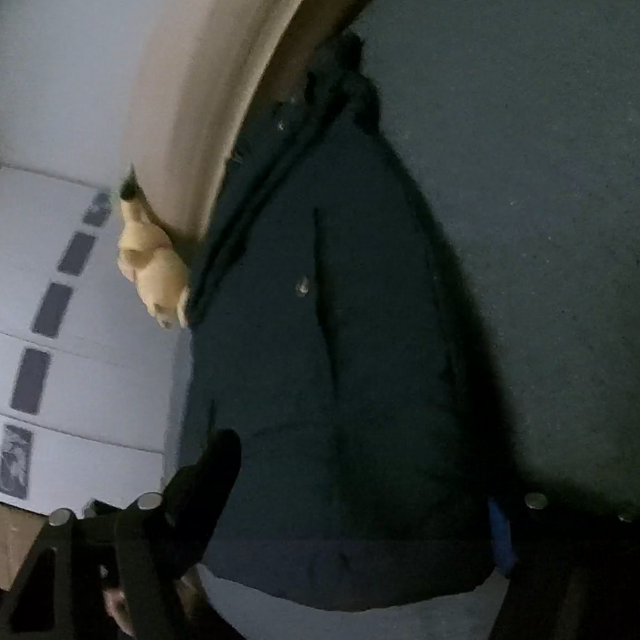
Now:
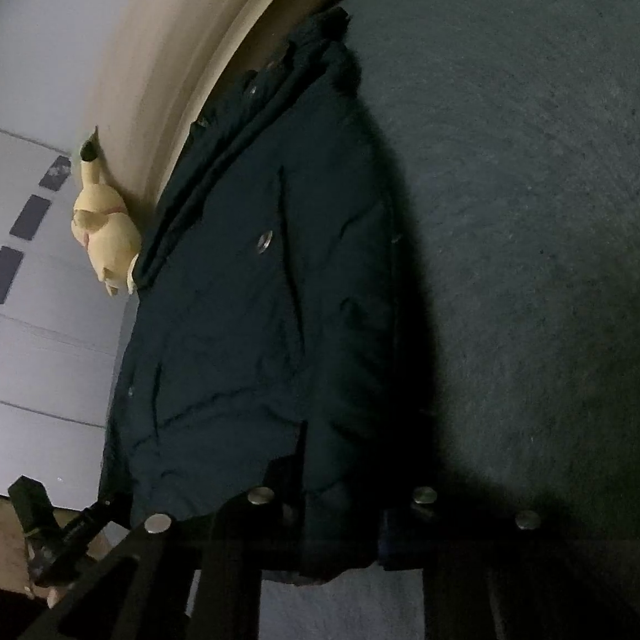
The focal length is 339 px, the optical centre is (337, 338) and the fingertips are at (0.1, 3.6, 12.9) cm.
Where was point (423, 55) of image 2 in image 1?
[438, 83]
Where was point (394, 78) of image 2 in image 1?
[414, 109]
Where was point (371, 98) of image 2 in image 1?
[394, 133]
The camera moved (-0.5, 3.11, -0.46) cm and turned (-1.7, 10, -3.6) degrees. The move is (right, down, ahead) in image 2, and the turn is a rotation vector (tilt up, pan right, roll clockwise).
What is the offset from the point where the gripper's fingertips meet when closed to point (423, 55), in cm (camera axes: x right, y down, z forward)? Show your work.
Match in image 1: (438, 83)
Lens distortion: too large to triangulate
Depth by eye ~ 14.0 cm
Right of the camera ~ 4.9 cm
Down from the camera ~ -16.4 cm
Offset = (right, down, depth) - fingertips = (4.9, -16.4, 14.0) - (0.1, 3.6, 12.9) = (4.8, -20.0, 1.1) cm
If I closed now, would that point be between the fingertips? no
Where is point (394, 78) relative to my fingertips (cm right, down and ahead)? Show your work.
Match in image 1: (414, 109)
Lens distortion: too large to triangulate
Depth by eye ~ 15.5 cm
Right of the camera ~ 3.4 cm
Down from the camera ~ -15.5 cm
Offset = (right, down, depth) - fingertips = (3.4, -15.5, 15.5) - (0.1, 3.6, 12.9) = (3.3, -19.1, 2.6) cm
If I closed now, would that point be between the fingertips? no
